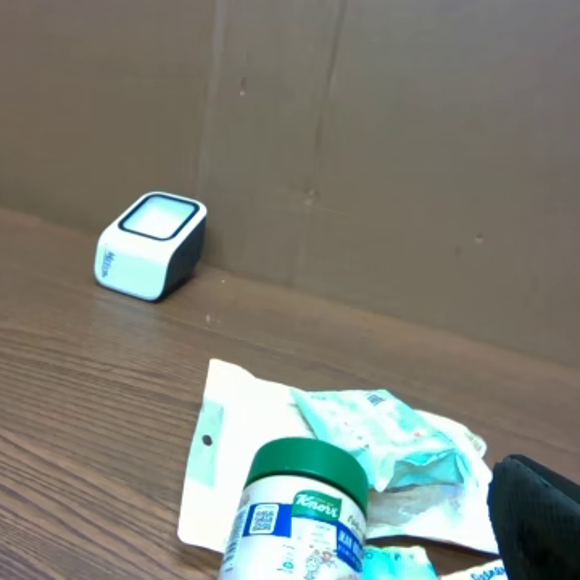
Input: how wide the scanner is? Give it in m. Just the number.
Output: 0.114
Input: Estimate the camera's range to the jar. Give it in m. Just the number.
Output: 0.243
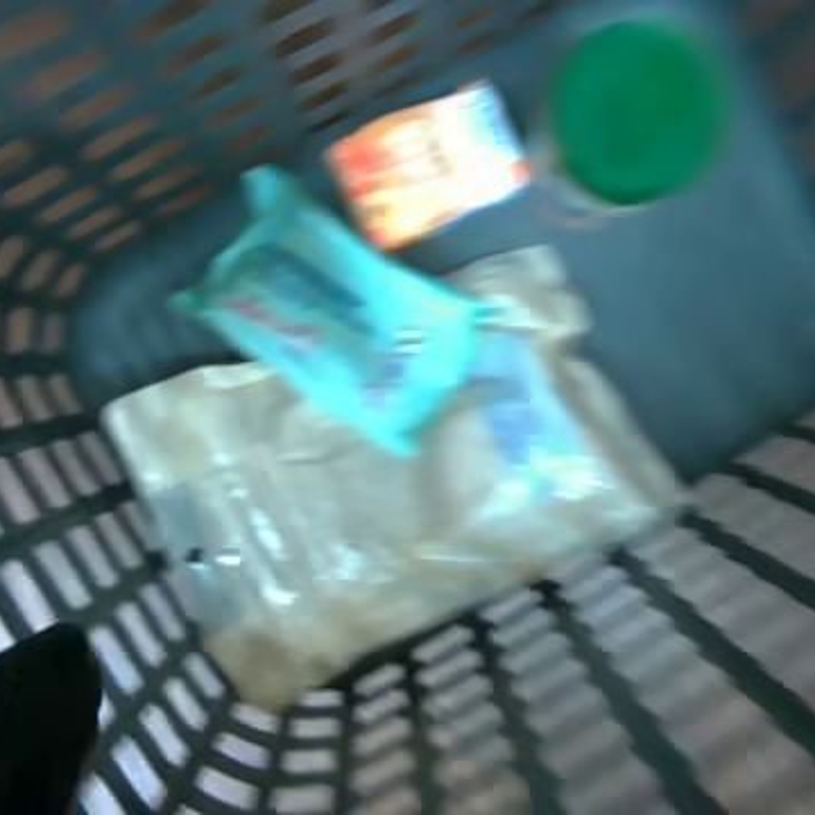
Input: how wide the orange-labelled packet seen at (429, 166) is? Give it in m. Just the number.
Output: 0.055
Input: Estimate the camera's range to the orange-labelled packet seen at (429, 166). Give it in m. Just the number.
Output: 0.343
